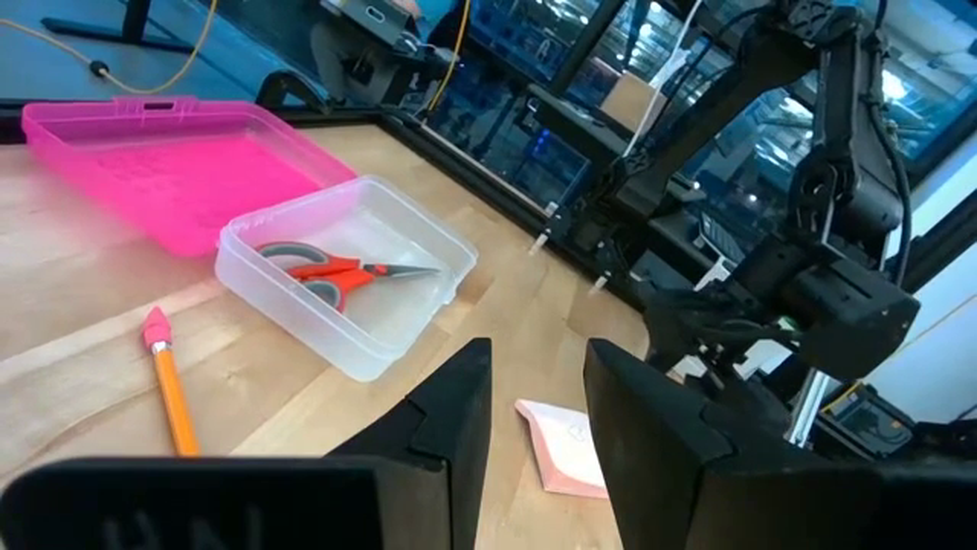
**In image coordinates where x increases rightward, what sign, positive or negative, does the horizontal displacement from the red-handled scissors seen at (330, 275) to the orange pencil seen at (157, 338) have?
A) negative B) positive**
A)

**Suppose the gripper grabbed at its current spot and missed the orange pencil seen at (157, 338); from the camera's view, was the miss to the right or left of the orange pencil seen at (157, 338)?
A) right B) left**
A)

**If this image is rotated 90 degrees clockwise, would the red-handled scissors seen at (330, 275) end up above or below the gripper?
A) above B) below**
A)

